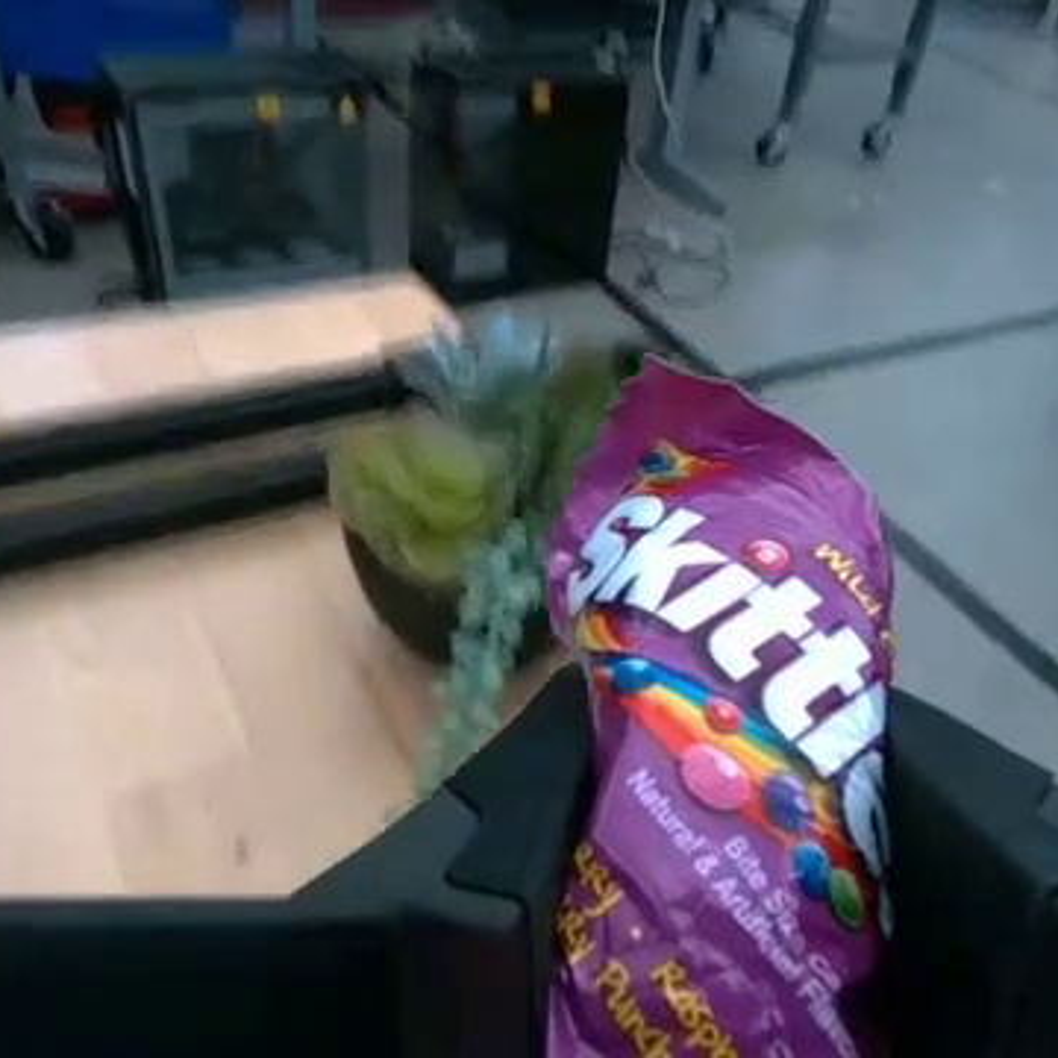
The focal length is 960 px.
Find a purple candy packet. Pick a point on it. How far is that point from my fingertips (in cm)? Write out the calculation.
Where the fingertips would meet: pixel (716, 697), depth ≈ 10.9 cm
Purple candy packet: pixel (730, 630), depth ≈ 9.0 cm
Ahead = object depth - fingertip depth = 9.0 - 10.9 = -1.9 cm
Right of the fingertips ≈ 0.0 cm
Down from the fingertips ≈ -1.0 cm
Straight-line distance = √(ahead² + right² + down²) = √((-1.9)² + 0.0² + (-1.0)²) = 2.1 cm
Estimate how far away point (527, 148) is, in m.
2.32
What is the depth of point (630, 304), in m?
2.54
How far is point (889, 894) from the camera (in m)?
0.08
